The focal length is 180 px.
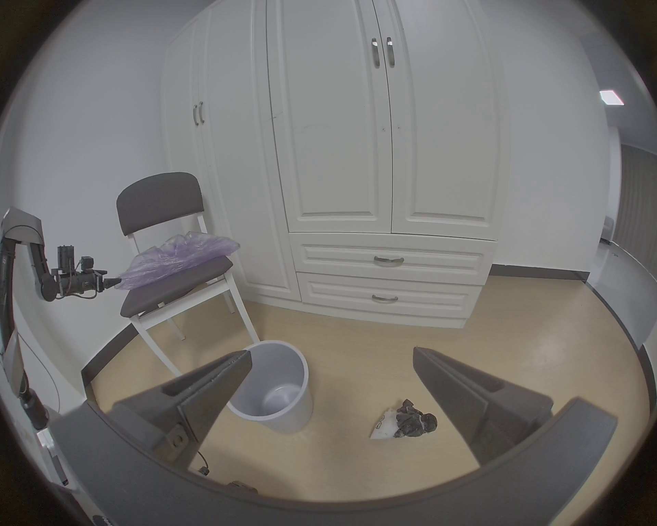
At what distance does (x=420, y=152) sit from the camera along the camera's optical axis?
445 millimetres

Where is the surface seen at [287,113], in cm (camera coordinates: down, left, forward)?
(-51.3, 14.0, 48.7)

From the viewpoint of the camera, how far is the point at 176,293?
405mm

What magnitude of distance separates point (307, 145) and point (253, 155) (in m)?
0.230

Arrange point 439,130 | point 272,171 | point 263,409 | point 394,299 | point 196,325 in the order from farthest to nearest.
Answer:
point 196,325 > point 394,299 > point 272,171 > point 263,409 > point 439,130

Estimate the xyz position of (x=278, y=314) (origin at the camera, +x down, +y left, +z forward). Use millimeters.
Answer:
(276, 276, 930)

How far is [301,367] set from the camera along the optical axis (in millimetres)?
439

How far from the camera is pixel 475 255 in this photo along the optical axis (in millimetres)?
519

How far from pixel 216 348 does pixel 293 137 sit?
3.140 ft

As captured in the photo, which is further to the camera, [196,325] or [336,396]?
[196,325]

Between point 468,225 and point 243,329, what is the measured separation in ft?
3.529

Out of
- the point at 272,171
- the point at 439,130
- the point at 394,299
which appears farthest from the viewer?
the point at 394,299

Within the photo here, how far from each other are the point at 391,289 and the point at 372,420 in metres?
0.482

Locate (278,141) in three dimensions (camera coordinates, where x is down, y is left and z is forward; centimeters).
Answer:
(-43.3, 17.9, 54.4)

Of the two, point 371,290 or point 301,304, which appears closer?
point 371,290

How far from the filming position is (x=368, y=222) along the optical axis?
0.599m

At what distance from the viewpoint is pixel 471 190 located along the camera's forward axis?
0.440 metres

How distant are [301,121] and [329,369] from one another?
2.941 feet

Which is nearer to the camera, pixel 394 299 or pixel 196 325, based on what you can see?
pixel 394 299

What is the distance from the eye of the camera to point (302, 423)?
41.0 cm

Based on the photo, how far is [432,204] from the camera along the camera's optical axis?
19.93 inches

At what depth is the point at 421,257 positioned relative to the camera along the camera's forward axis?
0.590 m

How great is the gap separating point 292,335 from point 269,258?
1.241 feet
